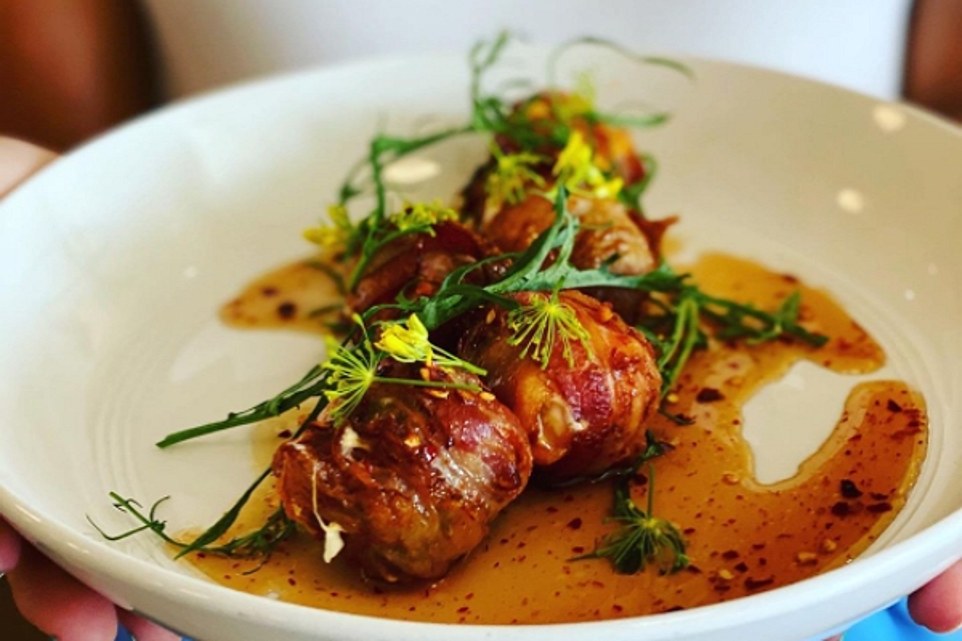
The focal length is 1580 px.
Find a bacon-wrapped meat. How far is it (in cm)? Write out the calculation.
Location: (406, 473)
Edge pixels: (284, 505), (525, 441)
Apparent span = √((525 - 284)² + (505 - 441)²) = 249 px
True span ≈ 4.8 cm
Depth = focal length × true span / apparent span = 1580 × 4.8 / 249 = 30.5 cm
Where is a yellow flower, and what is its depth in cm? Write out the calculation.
Location: (584, 170)
Edge pixels: (563, 149), (610, 197)
Apparent span = √((610 - 563)² + (197 - 149)²) = 67 px
True span ≈ 1.8 cm
Depth = focal length × true span / apparent span = 1580 × 1.8 / 67 = 42.4 cm
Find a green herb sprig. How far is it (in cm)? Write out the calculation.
Location: (640, 536)
Edge pixels: (614, 487), (666, 572)
Apparent span = √((666 - 614)² + (572 - 487)²) = 100 px
True span ≈ 2.0 cm
Depth = focal length × true span / apparent span = 1580 × 2.0 / 100 = 31.6 cm
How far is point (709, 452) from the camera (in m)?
0.350
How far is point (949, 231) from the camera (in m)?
0.410
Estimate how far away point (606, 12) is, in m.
0.542
